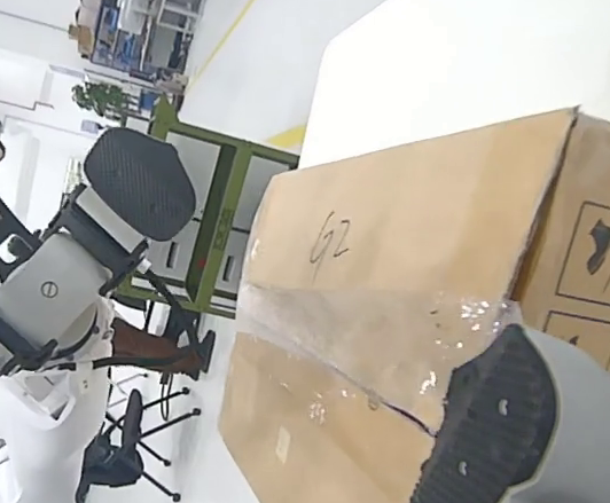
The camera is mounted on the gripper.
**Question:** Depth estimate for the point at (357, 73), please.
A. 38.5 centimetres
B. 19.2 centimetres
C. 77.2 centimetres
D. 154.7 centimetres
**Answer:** C

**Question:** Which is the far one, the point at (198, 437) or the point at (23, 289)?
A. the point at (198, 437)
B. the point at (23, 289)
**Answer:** A

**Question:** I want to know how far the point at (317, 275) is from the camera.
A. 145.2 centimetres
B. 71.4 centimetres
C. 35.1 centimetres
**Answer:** C

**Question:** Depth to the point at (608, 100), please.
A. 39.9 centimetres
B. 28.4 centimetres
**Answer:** A

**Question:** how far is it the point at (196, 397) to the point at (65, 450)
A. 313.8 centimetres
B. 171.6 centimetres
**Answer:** A

